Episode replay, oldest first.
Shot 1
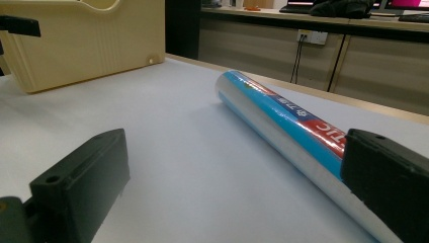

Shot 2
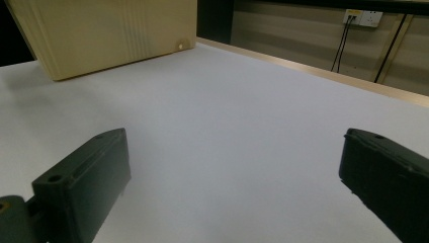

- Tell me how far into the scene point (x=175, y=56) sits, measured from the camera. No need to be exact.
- Looks like 20 inches.
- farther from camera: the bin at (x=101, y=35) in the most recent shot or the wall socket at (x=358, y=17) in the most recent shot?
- The wall socket is further.
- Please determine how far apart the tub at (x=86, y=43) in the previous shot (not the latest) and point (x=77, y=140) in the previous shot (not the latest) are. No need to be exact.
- roughly 10 inches
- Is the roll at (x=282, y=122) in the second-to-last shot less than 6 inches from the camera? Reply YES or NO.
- NO
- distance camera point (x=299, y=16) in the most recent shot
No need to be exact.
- That's 53 inches.
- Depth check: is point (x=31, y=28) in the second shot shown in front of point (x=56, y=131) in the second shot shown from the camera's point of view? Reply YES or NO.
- NO
